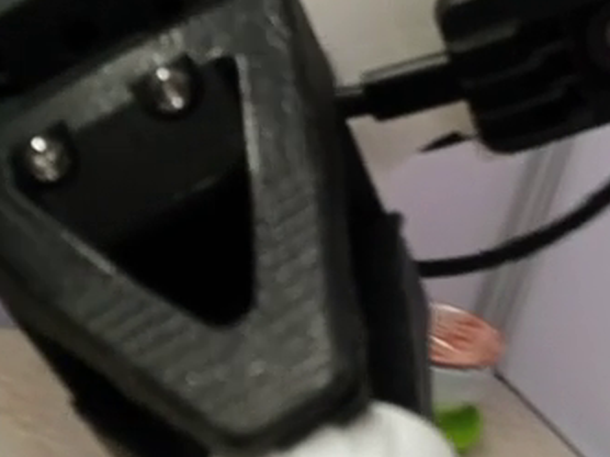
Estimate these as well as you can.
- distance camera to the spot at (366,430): 0.094 metres
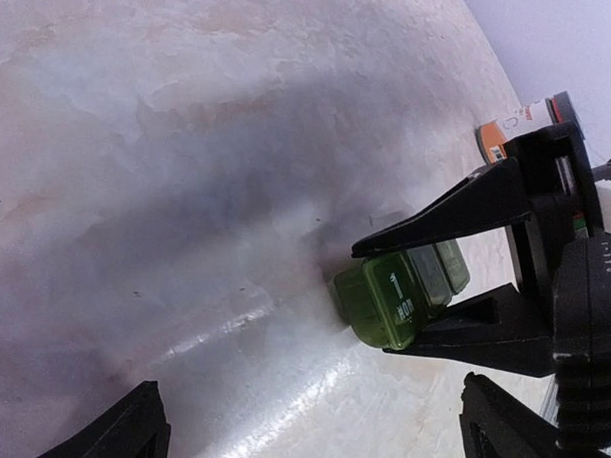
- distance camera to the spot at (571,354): 0.044 metres
